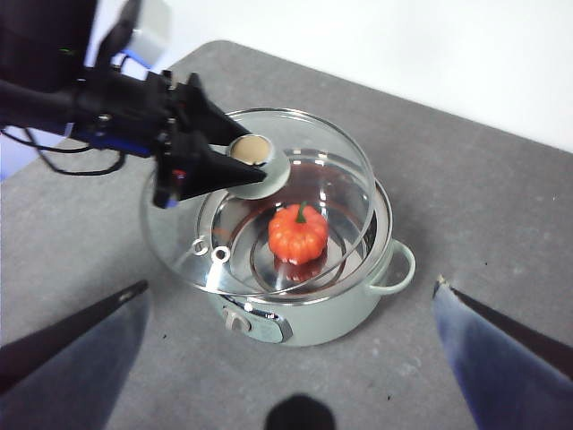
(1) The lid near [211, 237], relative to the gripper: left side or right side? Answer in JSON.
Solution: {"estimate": "left"}
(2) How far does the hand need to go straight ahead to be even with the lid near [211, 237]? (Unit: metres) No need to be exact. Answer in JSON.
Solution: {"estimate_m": 0.34}
